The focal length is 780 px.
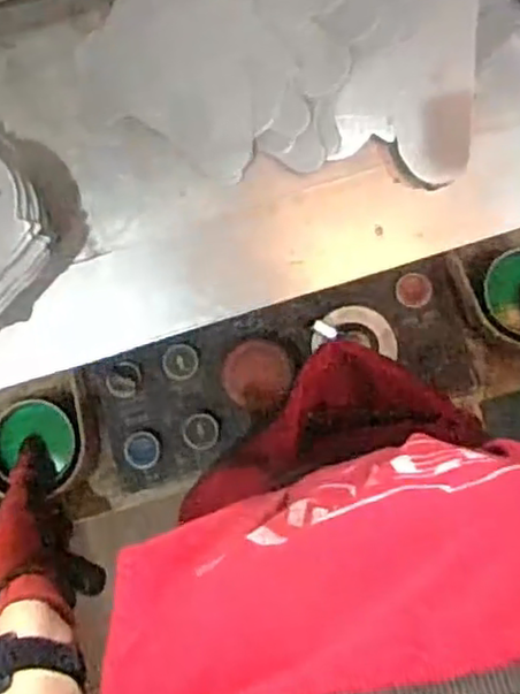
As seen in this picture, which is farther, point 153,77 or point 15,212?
point 153,77

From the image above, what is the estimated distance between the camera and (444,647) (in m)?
0.236

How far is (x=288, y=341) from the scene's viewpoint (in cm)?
62.7

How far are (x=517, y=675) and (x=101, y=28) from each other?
476 mm

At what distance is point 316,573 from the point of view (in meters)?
0.273

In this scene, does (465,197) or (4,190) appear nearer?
(4,190)

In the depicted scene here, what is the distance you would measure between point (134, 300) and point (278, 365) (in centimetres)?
12.9

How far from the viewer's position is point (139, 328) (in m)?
0.581

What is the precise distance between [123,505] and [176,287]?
188 mm

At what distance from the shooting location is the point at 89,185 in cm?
55.7

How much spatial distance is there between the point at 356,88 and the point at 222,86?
93 mm

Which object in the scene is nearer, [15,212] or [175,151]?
[15,212]

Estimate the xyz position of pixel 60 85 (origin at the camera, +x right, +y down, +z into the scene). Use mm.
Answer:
(-144, -189, 541)

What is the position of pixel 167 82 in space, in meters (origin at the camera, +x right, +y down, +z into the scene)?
(-0.066, -0.189, 0.538)

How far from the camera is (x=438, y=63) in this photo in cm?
51.3

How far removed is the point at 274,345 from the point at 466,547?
37.3cm

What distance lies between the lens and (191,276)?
0.572 metres

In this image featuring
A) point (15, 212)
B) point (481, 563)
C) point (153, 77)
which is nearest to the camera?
point (481, 563)

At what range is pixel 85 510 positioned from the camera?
2.071 feet

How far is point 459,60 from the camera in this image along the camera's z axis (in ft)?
1.682

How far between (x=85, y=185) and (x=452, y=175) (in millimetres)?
264

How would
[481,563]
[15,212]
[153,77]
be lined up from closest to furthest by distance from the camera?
[481,563], [15,212], [153,77]

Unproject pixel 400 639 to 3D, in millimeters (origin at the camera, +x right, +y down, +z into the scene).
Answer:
(41, 86, 241)
